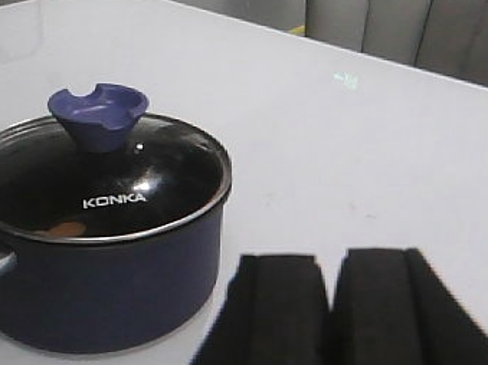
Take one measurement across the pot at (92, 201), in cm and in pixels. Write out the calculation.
True size ≈ 15.3 cm
Edges: (16, 340), (83, 96)
Apparent size = √((83 - 16)² + (340 - 96)²) = 253 px
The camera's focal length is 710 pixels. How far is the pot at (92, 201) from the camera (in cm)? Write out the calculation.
Distance = focal length × true size / apparent size = 710 × 15.3 / 253 = 42.9 cm
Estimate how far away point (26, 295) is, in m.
0.41
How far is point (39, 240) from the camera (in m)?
0.39
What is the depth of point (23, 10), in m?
1.02
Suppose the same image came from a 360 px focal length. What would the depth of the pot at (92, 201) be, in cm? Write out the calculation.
Distance = focal length × true size / apparent size = 360 × 15.3 / 253 = 21.8 cm
